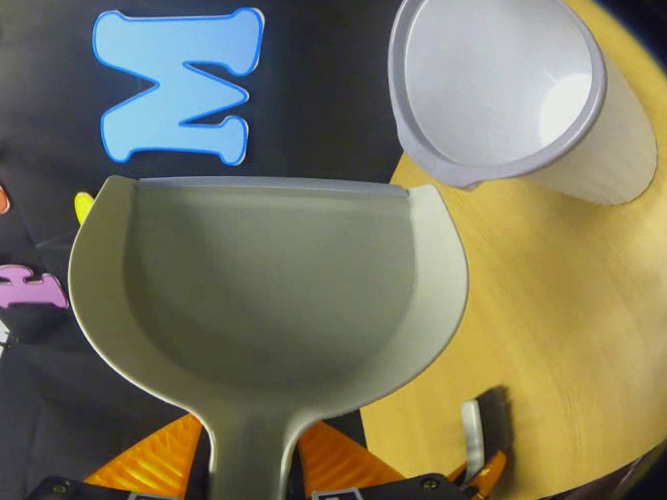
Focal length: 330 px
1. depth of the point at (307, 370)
14.5 centimetres
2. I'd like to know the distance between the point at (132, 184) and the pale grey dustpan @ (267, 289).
10.9 centimetres
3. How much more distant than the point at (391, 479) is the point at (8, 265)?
45.5 centimetres
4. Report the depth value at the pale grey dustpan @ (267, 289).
16.0 centimetres
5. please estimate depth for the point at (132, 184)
16.2 centimetres
